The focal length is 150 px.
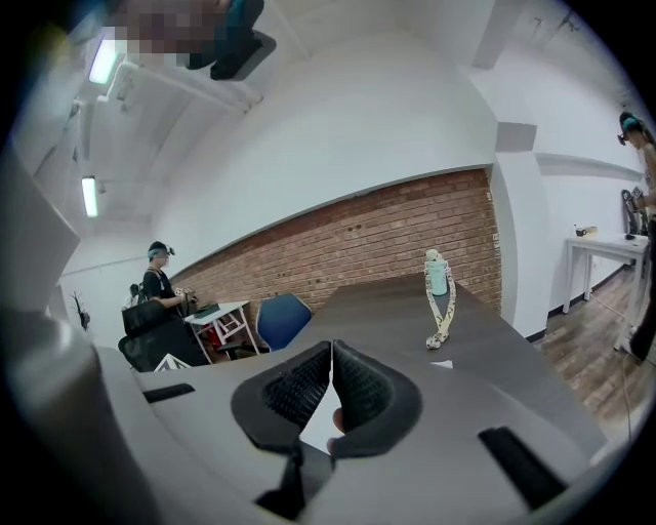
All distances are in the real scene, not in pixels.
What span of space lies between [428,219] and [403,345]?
1034 mm

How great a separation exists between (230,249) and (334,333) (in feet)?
6.088

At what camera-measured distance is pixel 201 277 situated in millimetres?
2251

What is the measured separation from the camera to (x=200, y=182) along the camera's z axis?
1682mm

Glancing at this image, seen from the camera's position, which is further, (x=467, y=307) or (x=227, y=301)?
(x=227, y=301)

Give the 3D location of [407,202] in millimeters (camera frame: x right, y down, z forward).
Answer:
(630, -482, 1113)

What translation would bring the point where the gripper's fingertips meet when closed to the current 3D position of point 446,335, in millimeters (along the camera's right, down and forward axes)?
(388, 184, 295)

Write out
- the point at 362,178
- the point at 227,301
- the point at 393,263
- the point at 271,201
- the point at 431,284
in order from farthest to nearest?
the point at 227,301 > the point at 271,201 > the point at 393,263 > the point at 362,178 > the point at 431,284

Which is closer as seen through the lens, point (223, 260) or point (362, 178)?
point (362, 178)

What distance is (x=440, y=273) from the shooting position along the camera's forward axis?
2.228ft

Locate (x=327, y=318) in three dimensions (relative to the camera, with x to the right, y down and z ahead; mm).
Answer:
(-7, 310, 826)

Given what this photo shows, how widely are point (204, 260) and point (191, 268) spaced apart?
621 millimetres

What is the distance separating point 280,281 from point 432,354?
153.3 centimetres

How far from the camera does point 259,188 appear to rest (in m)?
1.363

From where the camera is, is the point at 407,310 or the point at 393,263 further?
the point at 393,263

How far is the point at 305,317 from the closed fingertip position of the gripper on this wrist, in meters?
1.321

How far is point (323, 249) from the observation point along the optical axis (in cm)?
141.8

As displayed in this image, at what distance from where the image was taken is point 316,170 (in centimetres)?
115.6

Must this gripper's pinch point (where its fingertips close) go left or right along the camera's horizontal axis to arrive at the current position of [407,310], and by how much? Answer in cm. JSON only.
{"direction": "right", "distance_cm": 38.4}

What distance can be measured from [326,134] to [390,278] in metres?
1.322

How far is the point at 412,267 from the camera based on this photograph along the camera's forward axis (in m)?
1.185

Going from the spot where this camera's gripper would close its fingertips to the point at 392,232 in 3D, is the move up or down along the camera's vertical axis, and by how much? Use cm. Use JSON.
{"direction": "up", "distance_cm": 30.1}

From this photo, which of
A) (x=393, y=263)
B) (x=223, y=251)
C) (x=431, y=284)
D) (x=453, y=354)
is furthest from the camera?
(x=223, y=251)

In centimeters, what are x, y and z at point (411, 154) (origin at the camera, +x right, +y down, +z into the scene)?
(60.1, -78.7, 90.7)

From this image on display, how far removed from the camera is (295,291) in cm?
160.7

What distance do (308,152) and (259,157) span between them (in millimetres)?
552

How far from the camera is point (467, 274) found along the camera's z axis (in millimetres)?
1033
